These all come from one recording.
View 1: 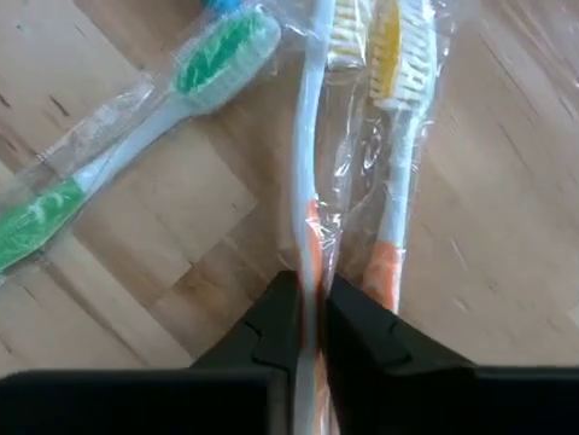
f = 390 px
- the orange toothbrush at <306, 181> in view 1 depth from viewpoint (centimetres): 10.2
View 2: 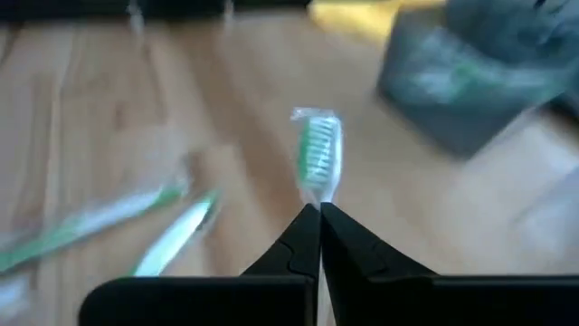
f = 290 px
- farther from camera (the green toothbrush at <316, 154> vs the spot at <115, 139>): spot at <115, 139>
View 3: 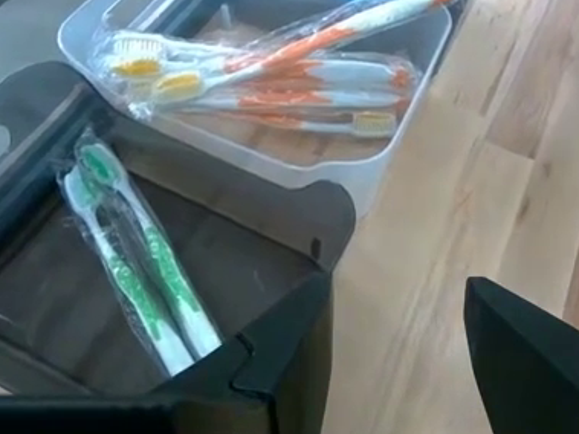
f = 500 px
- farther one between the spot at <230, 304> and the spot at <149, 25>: spot at <149, 25>
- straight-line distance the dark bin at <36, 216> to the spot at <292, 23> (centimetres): 21.7
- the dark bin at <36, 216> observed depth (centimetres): 31.5
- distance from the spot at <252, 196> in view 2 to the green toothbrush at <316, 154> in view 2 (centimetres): 10.7
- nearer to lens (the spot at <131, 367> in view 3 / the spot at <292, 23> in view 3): spot at <131, 367> in view 3
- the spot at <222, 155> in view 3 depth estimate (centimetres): 27.3
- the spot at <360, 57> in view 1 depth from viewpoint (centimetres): 10.4
